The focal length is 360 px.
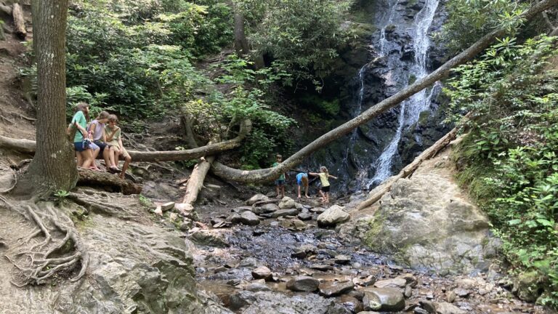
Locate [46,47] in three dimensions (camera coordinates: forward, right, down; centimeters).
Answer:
(485, -315, -148)

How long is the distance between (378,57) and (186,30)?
9.58 meters

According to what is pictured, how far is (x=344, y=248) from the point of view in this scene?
26.3ft

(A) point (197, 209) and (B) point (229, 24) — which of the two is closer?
(A) point (197, 209)

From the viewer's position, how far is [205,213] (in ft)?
35.5

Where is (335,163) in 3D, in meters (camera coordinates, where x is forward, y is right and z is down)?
(16.16, 2.54, 0.31)

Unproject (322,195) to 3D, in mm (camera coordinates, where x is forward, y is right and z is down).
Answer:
(13711, 1658, 1463)

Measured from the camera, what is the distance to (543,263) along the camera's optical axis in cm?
507

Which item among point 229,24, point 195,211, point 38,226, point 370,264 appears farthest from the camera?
point 229,24

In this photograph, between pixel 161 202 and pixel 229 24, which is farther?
pixel 229 24

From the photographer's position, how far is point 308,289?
584 cm

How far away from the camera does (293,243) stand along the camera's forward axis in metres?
8.45

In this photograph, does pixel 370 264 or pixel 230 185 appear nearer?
pixel 370 264

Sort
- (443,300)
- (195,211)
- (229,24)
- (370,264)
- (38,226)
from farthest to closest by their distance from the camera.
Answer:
(229,24)
(195,211)
(370,264)
(443,300)
(38,226)

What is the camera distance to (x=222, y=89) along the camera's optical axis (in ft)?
54.2

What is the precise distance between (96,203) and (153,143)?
7.16 meters

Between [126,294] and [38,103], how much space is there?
297 cm

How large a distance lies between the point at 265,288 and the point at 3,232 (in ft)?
12.1

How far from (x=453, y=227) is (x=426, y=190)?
1137mm

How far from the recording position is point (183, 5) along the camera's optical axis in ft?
60.3

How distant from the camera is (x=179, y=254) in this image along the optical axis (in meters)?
5.44

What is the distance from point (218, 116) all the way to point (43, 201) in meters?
8.59

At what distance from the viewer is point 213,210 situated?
11.2 metres
